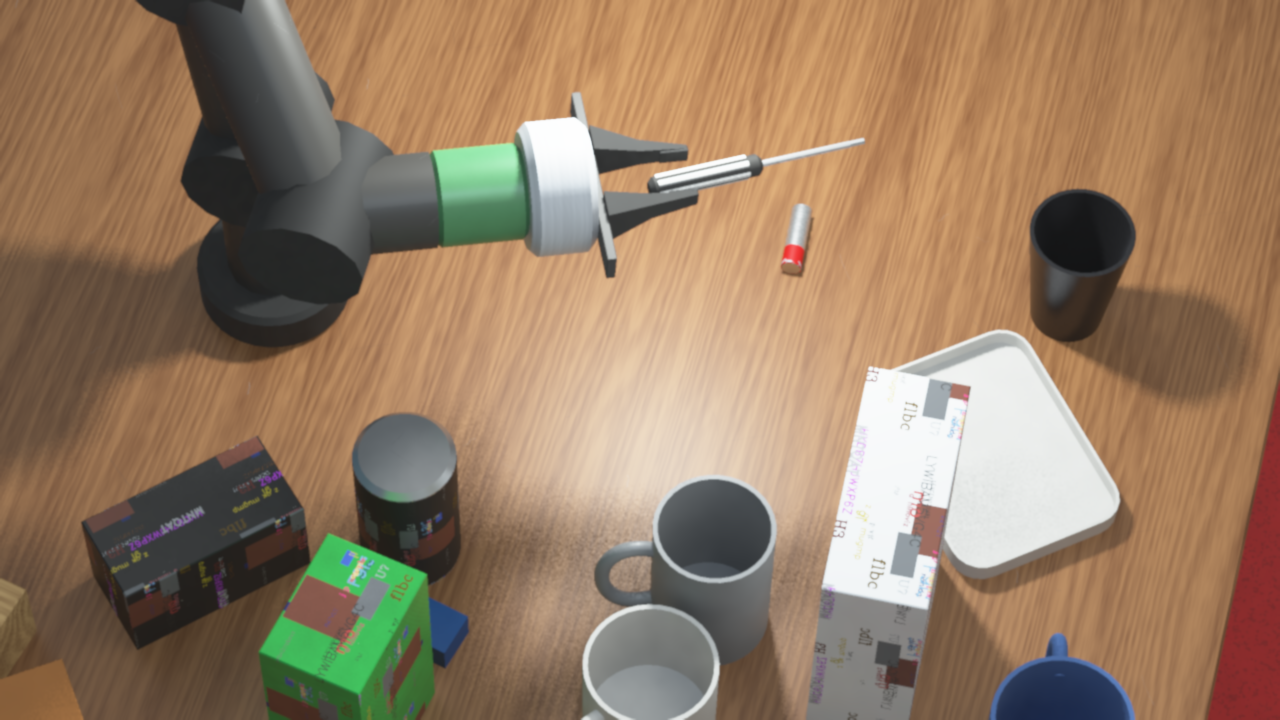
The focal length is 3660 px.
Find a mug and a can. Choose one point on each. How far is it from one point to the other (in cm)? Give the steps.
Mug: pixel (706, 546), depth ≈ 238.2 cm
Can: pixel (408, 492), depth ≈ 228.8 cm
Difference across the image ≈ 19.2 cm
Depth difference = 238.2 − 228.8 = 9.4 cm
Straight-line distance = √(difference across the image² + depth difference²) = √(19.2² + 9.4²) = 21.4 cm
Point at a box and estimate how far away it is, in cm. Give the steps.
Pixel: (886, 548)
Edges: (832, 541), (939, 562)
Size in the image = √((939 − 832)² + (562 − 541)²) = 109 px
Actual size ≈ 6.5 cm
Depth = focal length × actual size / size in the image = 3660 × 6.5 / 109 = 218.3 cm
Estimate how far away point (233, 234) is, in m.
2.422
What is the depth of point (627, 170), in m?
2.571
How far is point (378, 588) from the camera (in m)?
2.210
